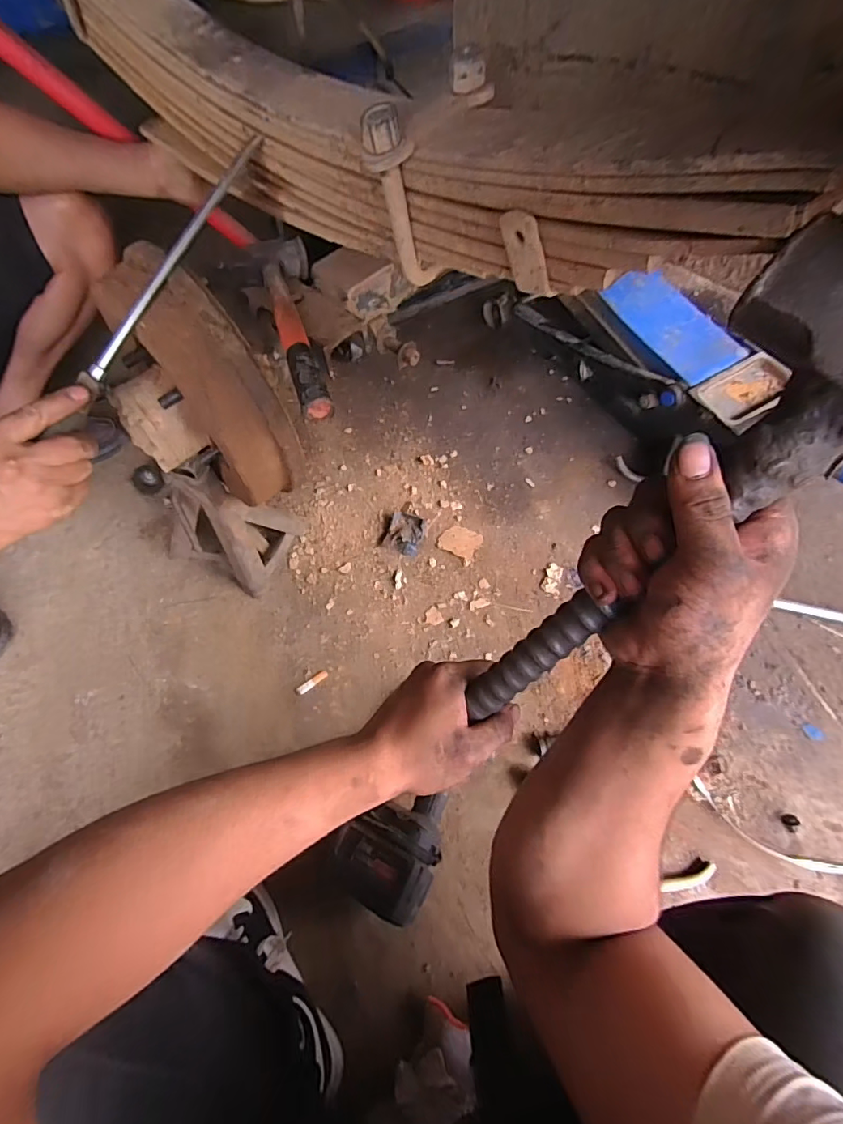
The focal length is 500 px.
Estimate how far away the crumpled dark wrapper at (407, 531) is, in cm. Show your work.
Edge pixels: (406, 511), (407, 556)
Real span ~ 7.8 cm
Apparent span = sqrt((407 - 406)**2 + (556 - 511)**2) = 45 px
Distance from the camera = focal length * real span / apparent span = 500 * 7.8 / 45 = 86.7 cm
